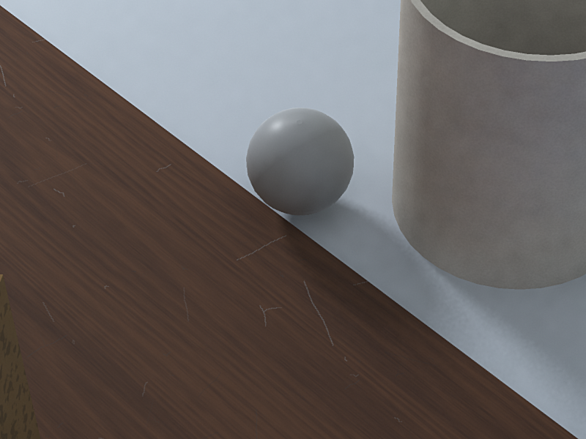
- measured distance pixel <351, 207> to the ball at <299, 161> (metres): 0.042
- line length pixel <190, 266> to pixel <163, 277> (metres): 0.011
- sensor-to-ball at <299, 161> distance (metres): 0.551
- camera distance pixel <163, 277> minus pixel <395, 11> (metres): -0.106
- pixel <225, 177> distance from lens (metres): 0.595
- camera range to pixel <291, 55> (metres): 0.646
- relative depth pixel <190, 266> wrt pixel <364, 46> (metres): -0.086
